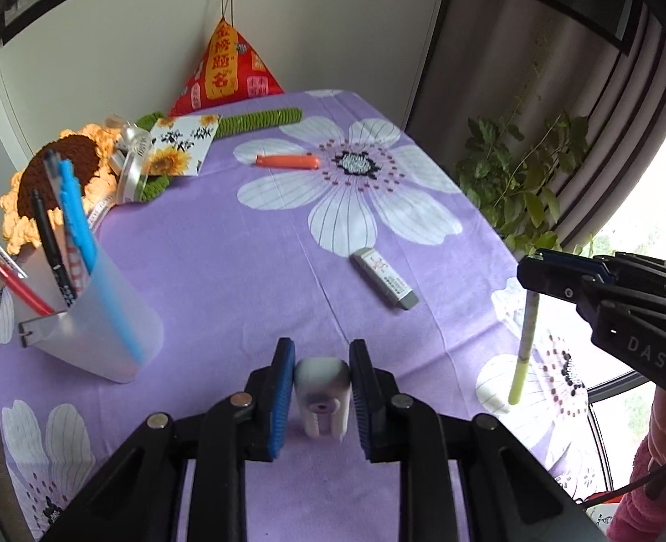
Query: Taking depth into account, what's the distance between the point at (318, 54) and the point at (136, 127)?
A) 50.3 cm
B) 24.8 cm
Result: A)
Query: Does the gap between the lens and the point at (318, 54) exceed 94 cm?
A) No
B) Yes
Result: A)
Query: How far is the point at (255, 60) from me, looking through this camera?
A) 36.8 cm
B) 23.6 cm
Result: A)
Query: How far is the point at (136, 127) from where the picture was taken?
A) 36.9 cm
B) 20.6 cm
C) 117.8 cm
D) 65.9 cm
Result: B)
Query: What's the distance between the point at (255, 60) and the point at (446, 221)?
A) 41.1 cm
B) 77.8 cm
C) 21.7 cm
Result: A)
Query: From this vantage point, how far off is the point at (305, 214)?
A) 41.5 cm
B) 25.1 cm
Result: B)
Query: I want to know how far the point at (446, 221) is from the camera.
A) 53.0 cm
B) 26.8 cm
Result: B)
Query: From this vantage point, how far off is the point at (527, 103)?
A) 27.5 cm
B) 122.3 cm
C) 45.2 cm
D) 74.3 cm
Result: C)
